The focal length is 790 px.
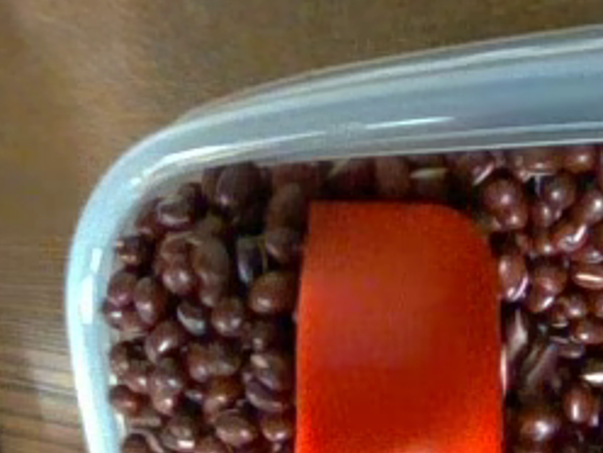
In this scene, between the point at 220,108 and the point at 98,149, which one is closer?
the point at 220,108

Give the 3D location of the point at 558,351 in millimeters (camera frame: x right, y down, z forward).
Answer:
(44, 21, 133)

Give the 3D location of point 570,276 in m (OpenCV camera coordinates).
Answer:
(0.045, 0.008, 0.130)

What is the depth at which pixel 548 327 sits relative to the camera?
13.4cm

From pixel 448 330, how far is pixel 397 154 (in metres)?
0.030

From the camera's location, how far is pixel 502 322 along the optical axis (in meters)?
0.133

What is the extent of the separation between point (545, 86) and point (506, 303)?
47mm

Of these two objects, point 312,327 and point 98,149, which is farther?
point 98,149

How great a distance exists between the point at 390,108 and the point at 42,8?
0.162 meters

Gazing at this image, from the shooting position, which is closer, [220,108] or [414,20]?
[220,108]

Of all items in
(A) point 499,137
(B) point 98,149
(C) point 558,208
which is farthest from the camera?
(B) point 98,149

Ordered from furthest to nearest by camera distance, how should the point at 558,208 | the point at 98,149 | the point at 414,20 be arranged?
the point at 98,149 → the point at 414,20 → the point at 558,208

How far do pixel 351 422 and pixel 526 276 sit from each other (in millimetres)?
41

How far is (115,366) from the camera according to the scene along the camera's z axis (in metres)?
0.142

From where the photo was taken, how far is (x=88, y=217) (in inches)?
5.33

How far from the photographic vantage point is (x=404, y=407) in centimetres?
11.1

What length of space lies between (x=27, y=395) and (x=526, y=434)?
20.2 centimetres

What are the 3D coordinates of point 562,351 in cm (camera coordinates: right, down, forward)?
(4.5, 2.1, 13.3)

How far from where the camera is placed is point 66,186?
247mm

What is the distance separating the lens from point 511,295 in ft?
0.430

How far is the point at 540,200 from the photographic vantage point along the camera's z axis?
127mm

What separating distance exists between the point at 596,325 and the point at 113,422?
0.089m

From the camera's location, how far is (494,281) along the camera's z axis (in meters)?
0.125
